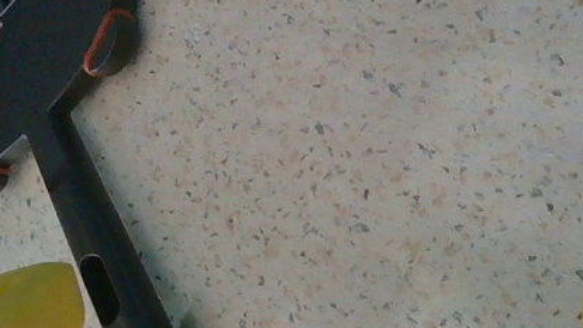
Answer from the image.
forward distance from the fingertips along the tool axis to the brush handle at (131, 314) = 2.9 inches
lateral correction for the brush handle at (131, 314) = left
